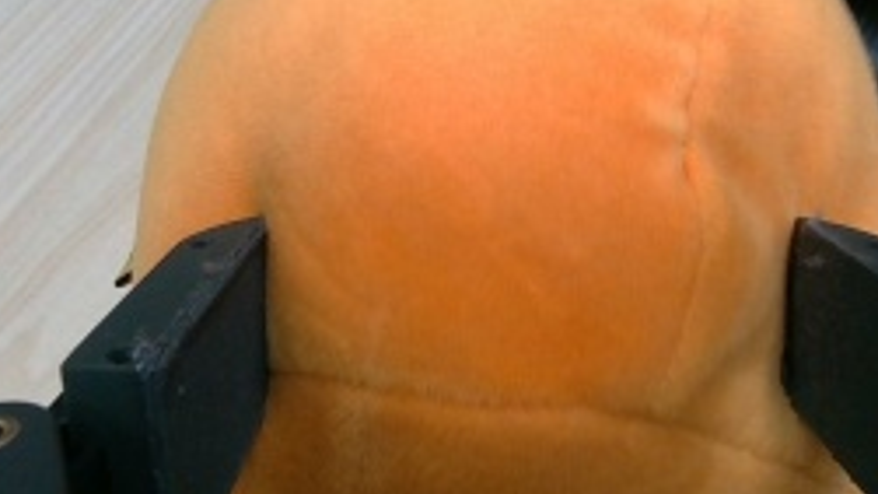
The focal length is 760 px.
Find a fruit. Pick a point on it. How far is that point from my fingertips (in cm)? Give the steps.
Where the fingertips would meet: pixel (526, 268), depth ~ 11.4 cm
Fruit: pixel (515, 232), depth ~ 8.1 cm
Ahead = object depth - fingertip depth = 8.1 - 11.4 = -3.3 cm
Right of the fingertips ~ -0.4 cm
Down from the fingertips ~ -0.6 cm
Total distance = sqrt(ahead**2 + right**2 + down**2) = sqrt((-3.3)**2 + (-0.4)**2 + (-0.6)**2) = 3.4 cm
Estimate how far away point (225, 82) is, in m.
0.094
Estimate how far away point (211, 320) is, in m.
0.072
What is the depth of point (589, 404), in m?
0.082
